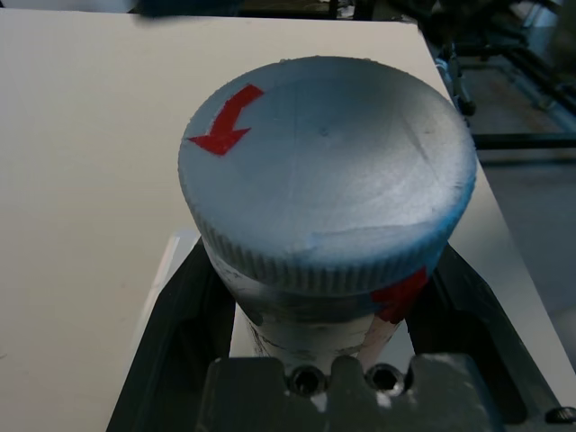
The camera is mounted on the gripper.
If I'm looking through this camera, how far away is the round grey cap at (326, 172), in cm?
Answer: 6.6
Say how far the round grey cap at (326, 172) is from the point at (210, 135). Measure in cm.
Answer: 2.6
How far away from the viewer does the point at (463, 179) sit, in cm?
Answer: 6.5
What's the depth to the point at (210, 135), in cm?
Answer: 7.3
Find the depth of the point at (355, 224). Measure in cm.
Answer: 6.1
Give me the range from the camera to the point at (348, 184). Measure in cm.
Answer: 6.4
